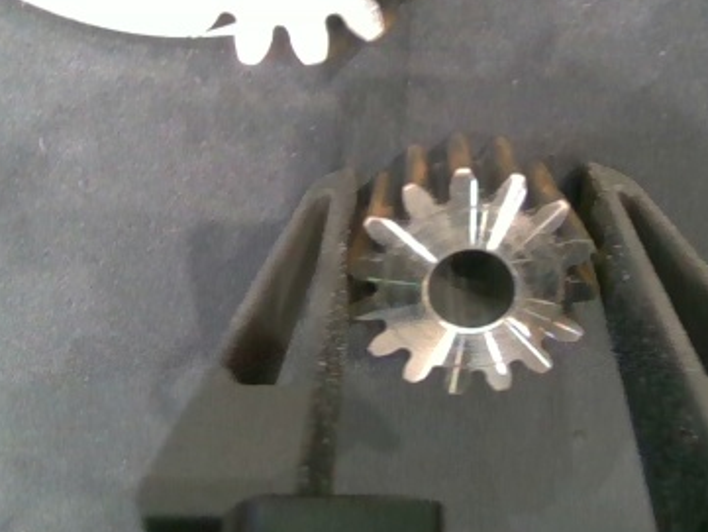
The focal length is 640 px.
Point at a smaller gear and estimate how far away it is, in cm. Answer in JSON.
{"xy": [475, 260], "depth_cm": 10.8}
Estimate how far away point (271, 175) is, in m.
0.126
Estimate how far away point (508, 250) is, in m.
0.102
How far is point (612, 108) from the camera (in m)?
0.120
